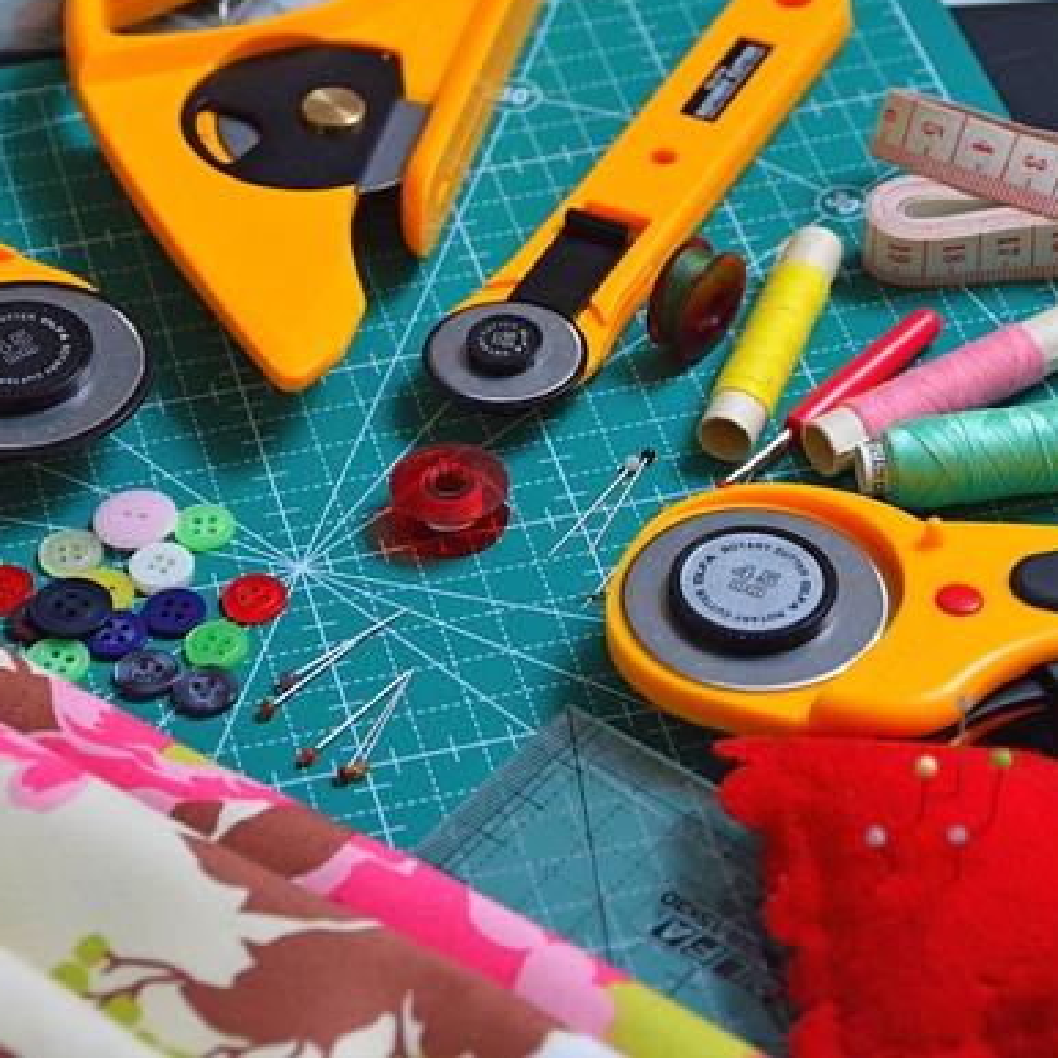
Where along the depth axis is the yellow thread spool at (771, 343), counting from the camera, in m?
Close to 0.684 m.

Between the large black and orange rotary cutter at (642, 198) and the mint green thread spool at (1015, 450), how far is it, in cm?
roughly 9.3 cm

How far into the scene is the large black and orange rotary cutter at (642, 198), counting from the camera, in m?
Somewhere near 0.704 m.

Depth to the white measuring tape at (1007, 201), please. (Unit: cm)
70.2 cm or so.

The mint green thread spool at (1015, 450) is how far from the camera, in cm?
65.4 cm, roughly.

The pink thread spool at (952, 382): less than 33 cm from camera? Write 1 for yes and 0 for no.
0

